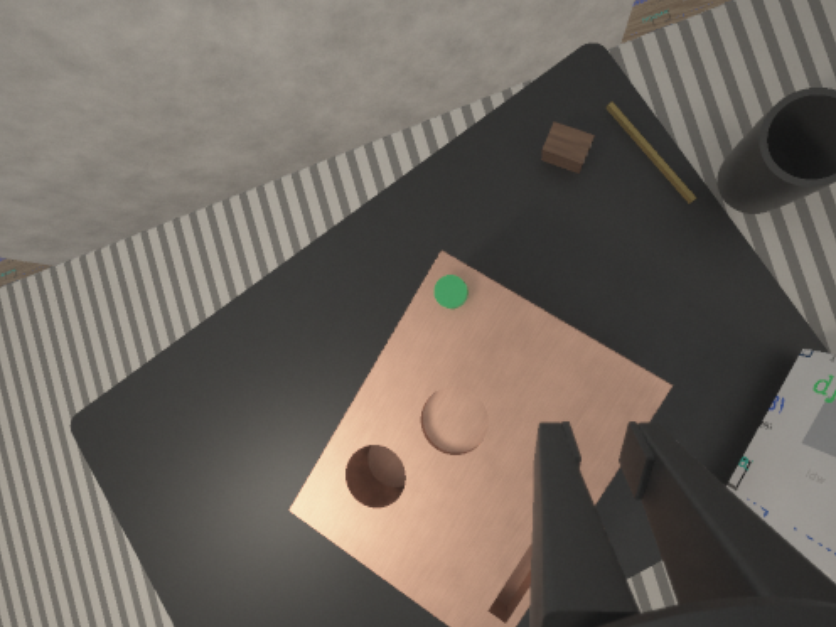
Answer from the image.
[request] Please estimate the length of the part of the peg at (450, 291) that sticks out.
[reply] ~0.7 cm
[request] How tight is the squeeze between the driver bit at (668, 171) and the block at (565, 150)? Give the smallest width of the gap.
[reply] ~2.2 cm
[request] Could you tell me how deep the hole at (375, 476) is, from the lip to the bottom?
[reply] ~3.9 cm
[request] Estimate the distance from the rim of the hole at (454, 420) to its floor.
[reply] ~0.5 cm
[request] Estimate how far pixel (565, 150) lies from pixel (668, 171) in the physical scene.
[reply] ~6.7 cm
